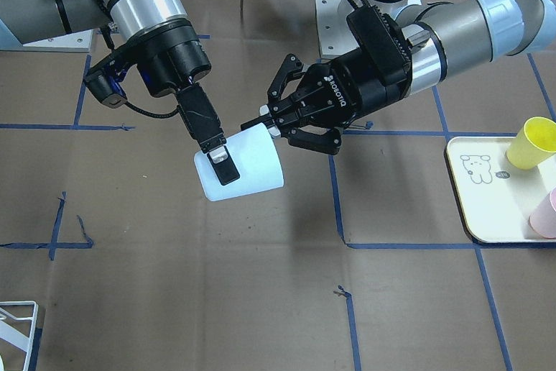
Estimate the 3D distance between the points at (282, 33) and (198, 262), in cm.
55.0
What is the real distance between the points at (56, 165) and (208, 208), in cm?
29.3
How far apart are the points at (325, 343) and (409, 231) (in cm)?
25.5
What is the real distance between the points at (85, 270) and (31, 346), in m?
0.136
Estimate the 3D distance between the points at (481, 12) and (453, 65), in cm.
6.3
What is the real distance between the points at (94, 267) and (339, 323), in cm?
40.9
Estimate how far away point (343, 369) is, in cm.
76.6
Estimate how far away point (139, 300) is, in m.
0.801
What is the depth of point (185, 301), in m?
0.804
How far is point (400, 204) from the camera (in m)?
0.910
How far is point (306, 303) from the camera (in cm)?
81.2
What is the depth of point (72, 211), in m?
0.872
